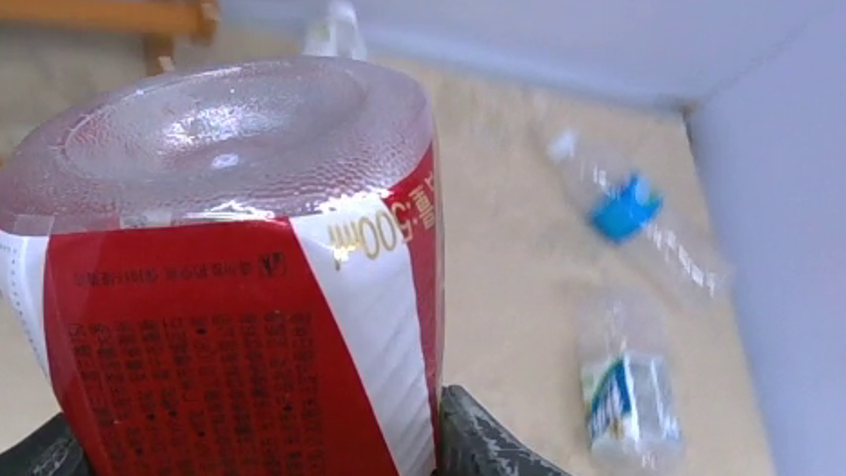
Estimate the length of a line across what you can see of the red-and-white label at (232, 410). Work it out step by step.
Actual size ≈ 4.8 cm
Opposite edges: (81, 439), (436, 373)
Apparent size = √((436 − 81)² + (439 − 373)²) = 361 px
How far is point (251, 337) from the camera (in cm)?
9.2
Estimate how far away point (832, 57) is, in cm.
79.0
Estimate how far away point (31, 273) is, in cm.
8.9
